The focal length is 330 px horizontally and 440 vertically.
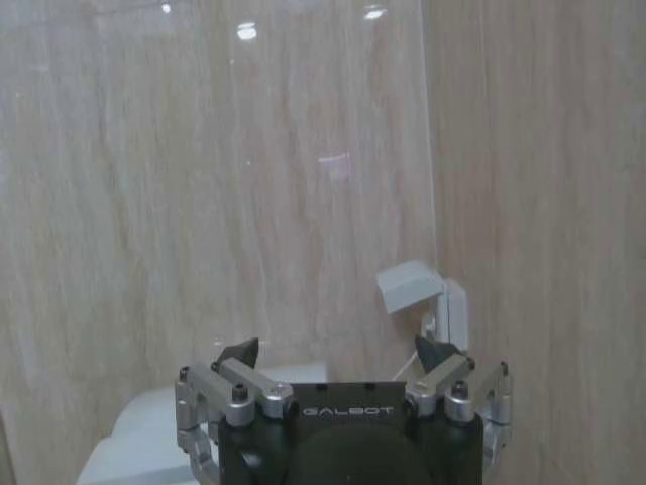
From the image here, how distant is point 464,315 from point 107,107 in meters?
0.798

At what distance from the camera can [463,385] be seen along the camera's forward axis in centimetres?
14.4

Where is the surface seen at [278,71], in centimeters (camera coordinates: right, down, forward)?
(-10.2, -28.0, 69.8)

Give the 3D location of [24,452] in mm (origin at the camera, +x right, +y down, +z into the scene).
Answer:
(-717, 366, 780)

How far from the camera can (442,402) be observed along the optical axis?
146 mm

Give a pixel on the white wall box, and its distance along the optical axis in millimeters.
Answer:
(424,293), 596 millimeters

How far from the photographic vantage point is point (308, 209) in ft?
2.372

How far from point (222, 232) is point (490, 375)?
652mm

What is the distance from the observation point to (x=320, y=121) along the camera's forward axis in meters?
0.705

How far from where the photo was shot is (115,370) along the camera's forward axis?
0.761 m

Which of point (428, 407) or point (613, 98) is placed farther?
point (613, 98)

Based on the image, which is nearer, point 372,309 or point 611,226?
point 611,226

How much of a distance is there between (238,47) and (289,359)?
1.719 feet

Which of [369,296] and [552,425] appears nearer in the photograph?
[552,425]

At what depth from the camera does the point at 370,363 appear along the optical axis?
75.8cm

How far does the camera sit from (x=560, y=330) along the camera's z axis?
0.365m

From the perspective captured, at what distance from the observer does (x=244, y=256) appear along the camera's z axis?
733 mm

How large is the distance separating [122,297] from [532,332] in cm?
79.4
